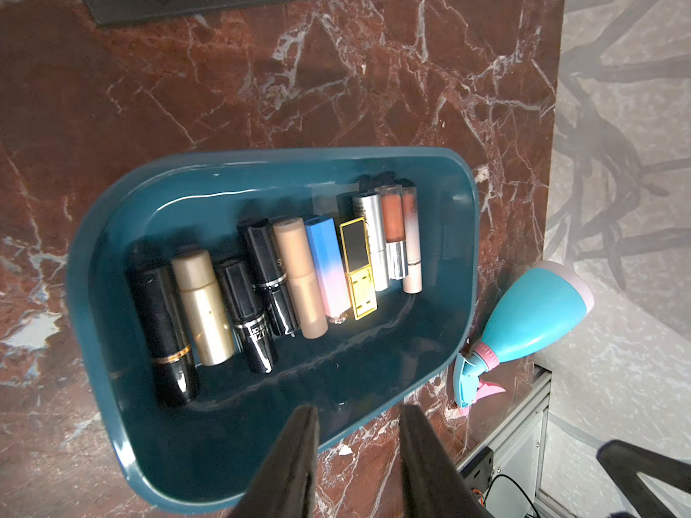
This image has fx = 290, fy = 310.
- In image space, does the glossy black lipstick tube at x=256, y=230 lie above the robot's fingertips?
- yes
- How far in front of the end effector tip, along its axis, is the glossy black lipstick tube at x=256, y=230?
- 10.6 centimeters
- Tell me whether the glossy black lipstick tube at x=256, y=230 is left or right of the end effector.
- left
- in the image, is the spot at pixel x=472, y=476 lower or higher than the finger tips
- lower
